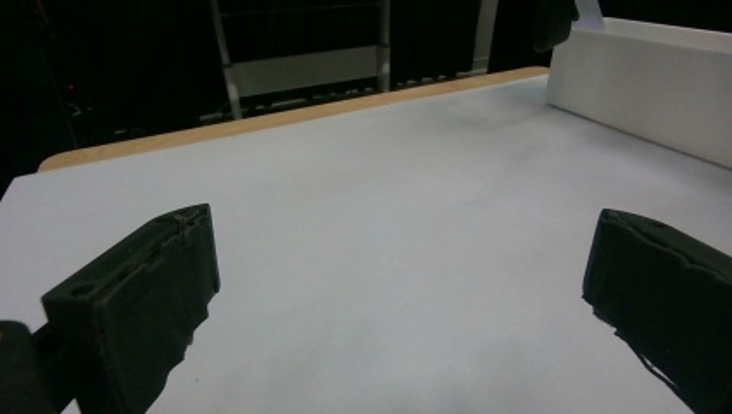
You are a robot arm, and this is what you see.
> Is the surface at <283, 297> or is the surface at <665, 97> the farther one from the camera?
surface at <665, 97>
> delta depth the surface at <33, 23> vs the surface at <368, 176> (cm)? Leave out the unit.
70.6
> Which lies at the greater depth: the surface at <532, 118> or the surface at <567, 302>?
surface at <532, 118>
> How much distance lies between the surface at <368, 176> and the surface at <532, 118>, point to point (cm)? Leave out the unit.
23.9
